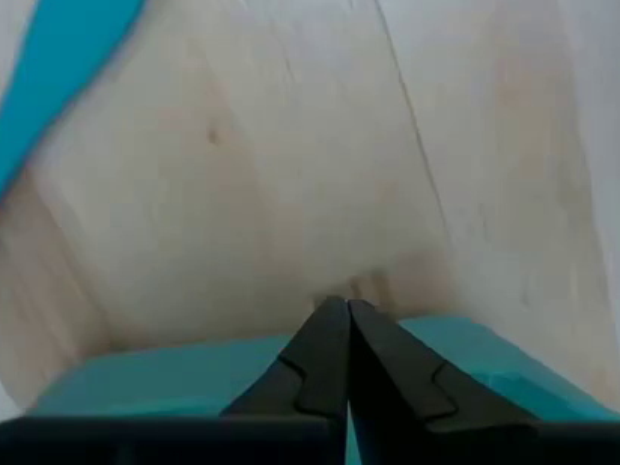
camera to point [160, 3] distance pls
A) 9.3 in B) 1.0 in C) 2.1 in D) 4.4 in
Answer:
D
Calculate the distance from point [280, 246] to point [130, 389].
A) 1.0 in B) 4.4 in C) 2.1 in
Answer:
C
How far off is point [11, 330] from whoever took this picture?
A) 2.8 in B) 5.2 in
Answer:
B
